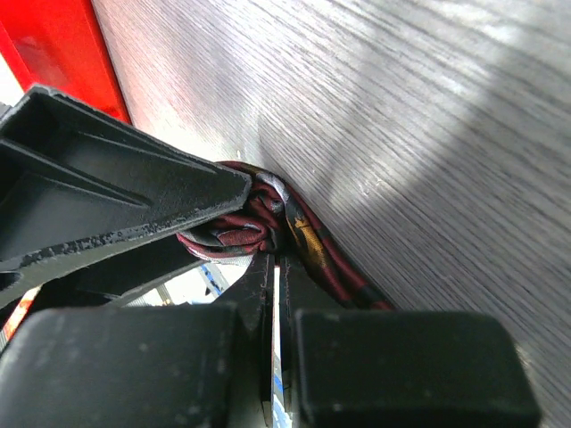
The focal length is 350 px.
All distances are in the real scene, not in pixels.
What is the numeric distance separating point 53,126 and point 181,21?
0.226 feet

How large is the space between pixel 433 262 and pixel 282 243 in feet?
0.202

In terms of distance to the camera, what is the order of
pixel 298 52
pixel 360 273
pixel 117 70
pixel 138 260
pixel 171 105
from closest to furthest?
pixel 298 52 → pixel 360 273 → pixel 138 260 → pixel 171 105 → pixel 117 70

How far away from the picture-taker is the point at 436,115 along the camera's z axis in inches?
2.70

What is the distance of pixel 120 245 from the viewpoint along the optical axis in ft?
0.385

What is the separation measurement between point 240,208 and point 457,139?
84 mm

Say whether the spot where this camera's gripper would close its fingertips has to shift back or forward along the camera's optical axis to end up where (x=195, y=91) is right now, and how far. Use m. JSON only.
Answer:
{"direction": "forward", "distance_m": 0.025}

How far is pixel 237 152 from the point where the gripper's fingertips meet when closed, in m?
0.053

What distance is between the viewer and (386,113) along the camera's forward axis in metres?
0.079

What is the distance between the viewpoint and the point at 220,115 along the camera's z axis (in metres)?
0.160

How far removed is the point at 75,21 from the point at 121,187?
0.241m

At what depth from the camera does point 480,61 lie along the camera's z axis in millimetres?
57

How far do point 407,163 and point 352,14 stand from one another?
0.035 meters

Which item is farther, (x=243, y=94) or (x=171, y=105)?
(x=171, y=105)

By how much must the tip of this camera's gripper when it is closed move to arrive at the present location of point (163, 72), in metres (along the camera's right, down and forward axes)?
(-0.069, -0.101, 0.054)

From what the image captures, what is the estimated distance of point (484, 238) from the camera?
2.82 inches

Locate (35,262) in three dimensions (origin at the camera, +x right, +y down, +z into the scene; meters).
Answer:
(-0.075, 0.015, 0.104)

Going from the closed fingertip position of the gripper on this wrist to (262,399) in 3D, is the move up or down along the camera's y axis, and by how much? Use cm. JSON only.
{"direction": "down", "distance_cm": 2.1}

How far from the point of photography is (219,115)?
0.162 metres

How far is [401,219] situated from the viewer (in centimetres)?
9.0

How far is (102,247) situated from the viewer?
0.370ft

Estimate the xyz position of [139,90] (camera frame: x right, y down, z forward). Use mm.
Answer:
(-118, -99, 279)

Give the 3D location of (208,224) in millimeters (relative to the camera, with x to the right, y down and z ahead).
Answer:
(-31, 4, 140)

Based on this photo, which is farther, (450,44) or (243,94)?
(243,94)

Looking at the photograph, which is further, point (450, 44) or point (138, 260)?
point (138, 260)

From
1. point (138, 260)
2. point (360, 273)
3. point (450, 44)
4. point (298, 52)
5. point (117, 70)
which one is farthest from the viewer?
point (117, 70)

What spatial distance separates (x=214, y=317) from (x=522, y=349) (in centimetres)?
7.4
